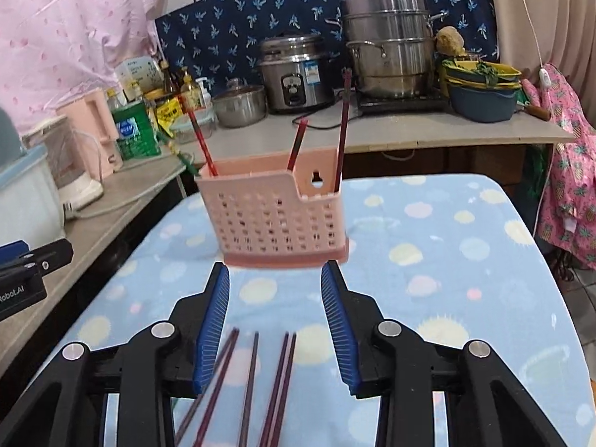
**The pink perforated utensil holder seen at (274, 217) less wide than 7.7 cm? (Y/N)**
N

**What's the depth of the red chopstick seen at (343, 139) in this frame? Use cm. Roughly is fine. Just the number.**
37

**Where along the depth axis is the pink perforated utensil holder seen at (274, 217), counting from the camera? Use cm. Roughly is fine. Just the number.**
38

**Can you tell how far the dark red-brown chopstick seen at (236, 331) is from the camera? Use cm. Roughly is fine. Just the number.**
34

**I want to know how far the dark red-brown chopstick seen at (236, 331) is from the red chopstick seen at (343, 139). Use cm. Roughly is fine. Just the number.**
26

